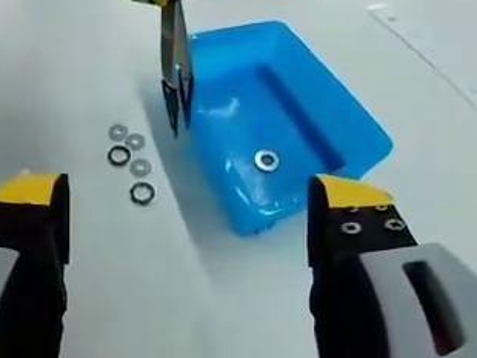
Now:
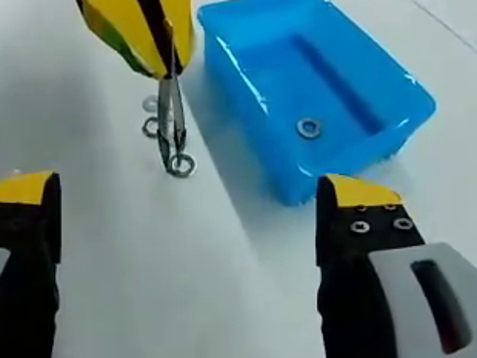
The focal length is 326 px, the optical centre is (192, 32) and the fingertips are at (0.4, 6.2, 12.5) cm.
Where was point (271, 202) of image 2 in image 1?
[226, 232]
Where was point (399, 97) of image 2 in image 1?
[357, 134]
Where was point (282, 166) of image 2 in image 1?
[237, 198]
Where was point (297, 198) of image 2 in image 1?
[251, 229]
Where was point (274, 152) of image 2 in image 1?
[231, 185]
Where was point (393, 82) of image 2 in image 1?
[352, 118]
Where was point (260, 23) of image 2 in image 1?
[228, 54]
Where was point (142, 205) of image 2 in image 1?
[106, 229]
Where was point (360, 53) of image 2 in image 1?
[322, 88]
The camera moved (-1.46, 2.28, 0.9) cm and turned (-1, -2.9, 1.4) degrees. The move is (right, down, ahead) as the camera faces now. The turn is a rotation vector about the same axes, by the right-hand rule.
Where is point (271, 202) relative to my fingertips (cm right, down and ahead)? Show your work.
Same point in image 1: (226, 232)
Lens distortion: too large to triangulate
Estimated depth ≈ 18.3 cm
Right of the camera ≈ 5.0 cm
Down from the camera ≈ 10.8 cm
Offset = (right, down, depth) − fingertips = (5.0, 10.8, 18.3) − (0.4, 6.2, 12.5) = (4.6, 4.6, 5.8) cm
Would closing now pinch that exact spot? no
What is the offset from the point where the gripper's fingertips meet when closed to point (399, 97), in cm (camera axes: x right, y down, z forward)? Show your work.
Same point in image 1: (357, 134)
Lens distortion: too large to triangulate
Estimated depth ≈ 20.3 cm
Right of the camera ≈ 15.3 cm
Down from the camera ≈ 4.8 cm
Offset = (right, down, depth) − fingertips = (15.3, 4.8, 20.3) − (0.4, 6.2, 12.5) = (14.9, -1.4, 7.8) cm
Would closing now pinch that exact spot? no
